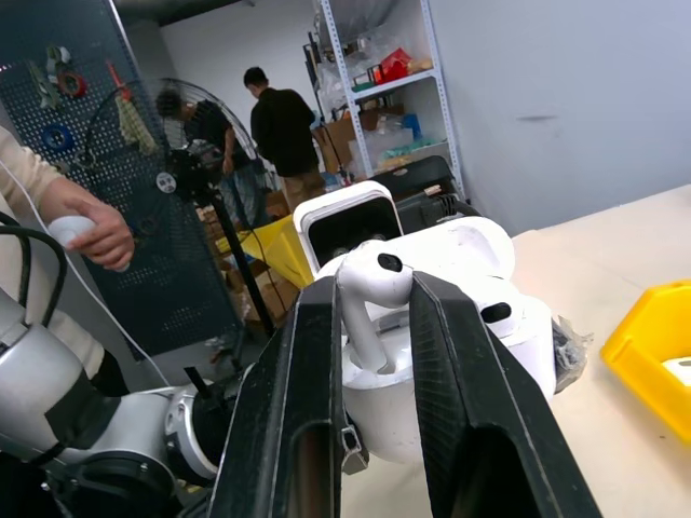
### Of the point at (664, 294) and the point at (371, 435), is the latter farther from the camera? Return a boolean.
False

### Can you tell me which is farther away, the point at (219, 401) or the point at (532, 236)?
The point at (532, 236).

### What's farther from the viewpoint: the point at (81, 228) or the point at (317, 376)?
The point at (81, 228).

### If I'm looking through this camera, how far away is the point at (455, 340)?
6.8 cm.

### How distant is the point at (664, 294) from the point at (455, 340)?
33.9 cm.

